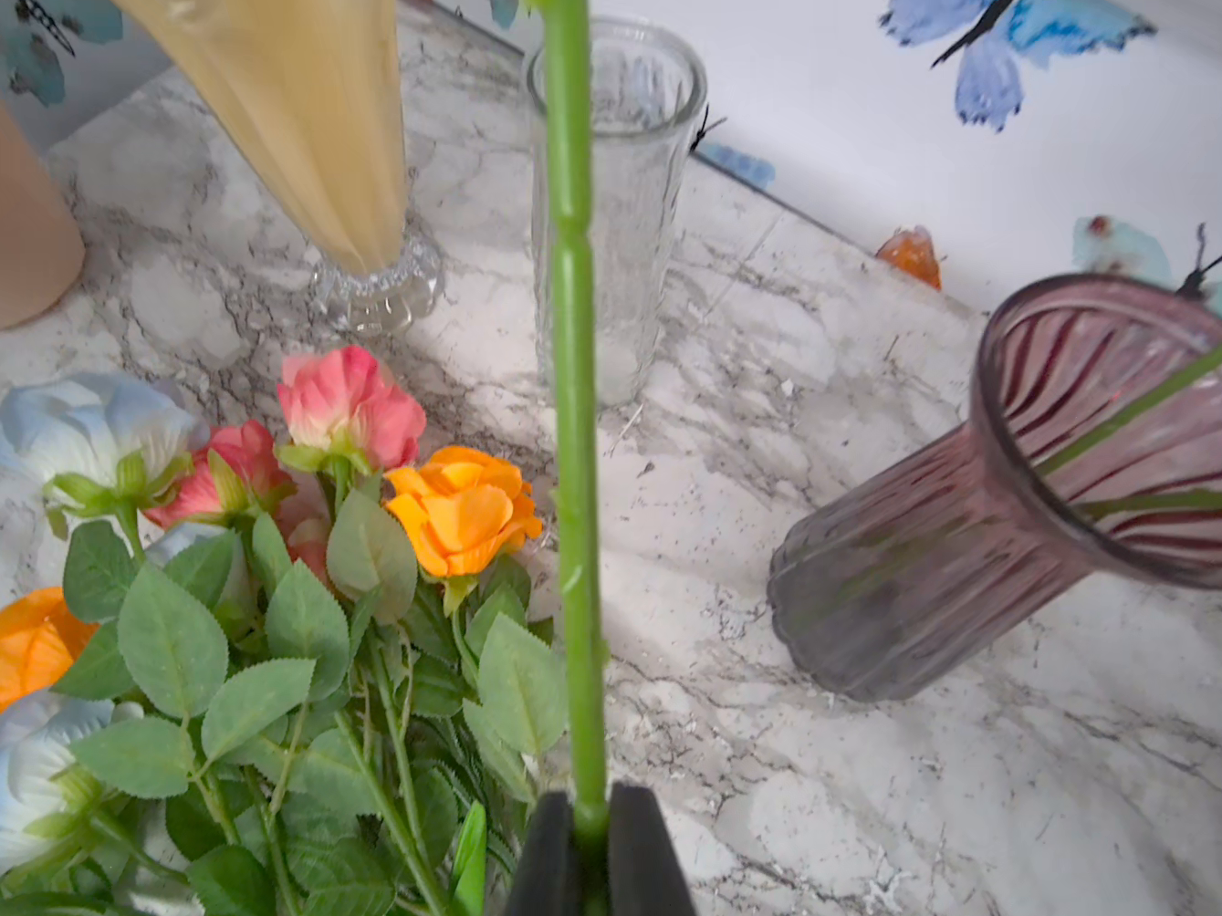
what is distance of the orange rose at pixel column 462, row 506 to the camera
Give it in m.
0.276 m
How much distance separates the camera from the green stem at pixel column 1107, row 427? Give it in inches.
7.8 in
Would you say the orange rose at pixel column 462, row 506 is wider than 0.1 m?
no
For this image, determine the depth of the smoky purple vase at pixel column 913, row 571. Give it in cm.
24.9 cm
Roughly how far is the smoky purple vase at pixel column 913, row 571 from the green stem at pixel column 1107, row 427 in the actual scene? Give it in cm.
8.0 cm
